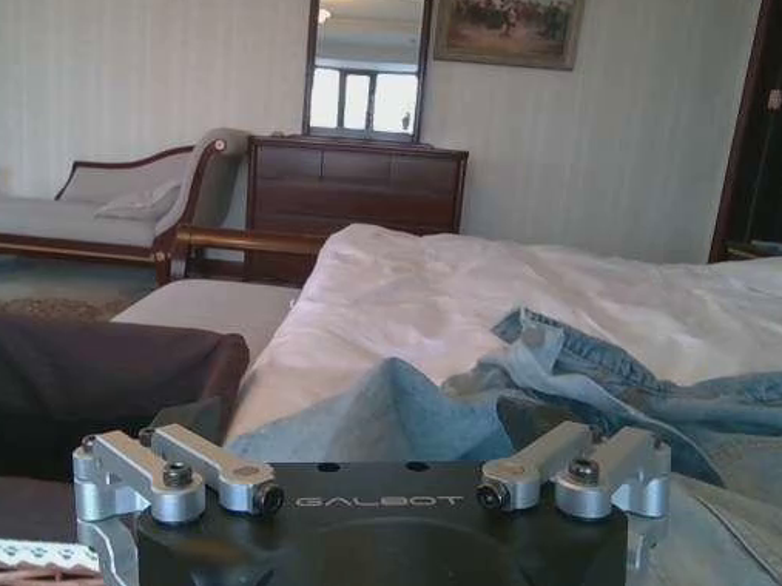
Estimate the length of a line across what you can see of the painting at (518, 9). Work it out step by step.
Actual size ≈ 79.9 cm
Endpoints: (440, 3), (582, 14)
Size in pixels = √((582 - 440)² + (14 - 3)²) = 142 px
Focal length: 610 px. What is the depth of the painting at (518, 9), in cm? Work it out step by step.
Depth = focal length × actual size / size in pixels = 610 × 79.9 / 142 = 343.2 cm
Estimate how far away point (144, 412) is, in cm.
64.1
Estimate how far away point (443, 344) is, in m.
0.768
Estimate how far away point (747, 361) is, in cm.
79.4
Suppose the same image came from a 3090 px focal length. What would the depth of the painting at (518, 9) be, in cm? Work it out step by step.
Depth = focal length × actual size / size in pixels = 3090 × 79.9 / 142 = 1738.7 cm
